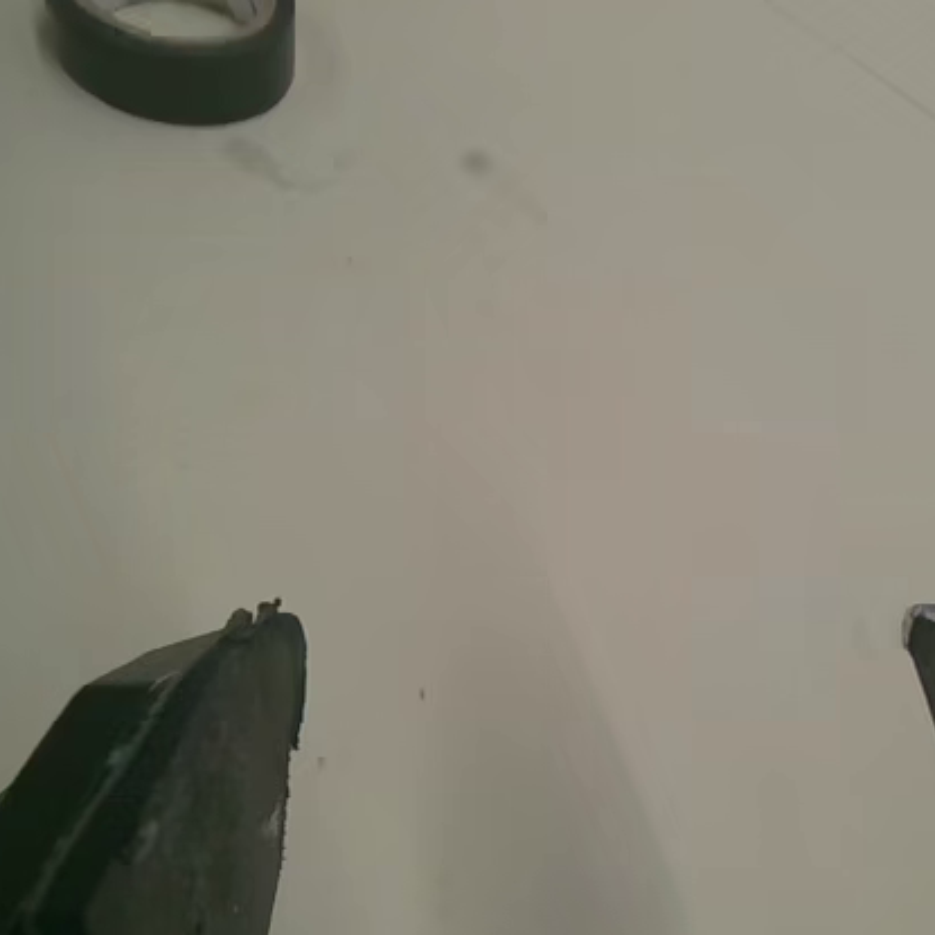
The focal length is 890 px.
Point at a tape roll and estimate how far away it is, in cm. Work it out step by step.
Position in the image: (176, 52)
Endpoints: (64, 63), (291, 63)
Span in pixels = 291 - 64 = 227 px
Physical span ≈ 4.9 cm
Depth = focal length × physical span / span in pixels = 890 × 4.9 / 227 = 19.2 cm
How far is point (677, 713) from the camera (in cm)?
15.7
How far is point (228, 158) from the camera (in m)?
0.200
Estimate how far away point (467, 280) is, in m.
0.198
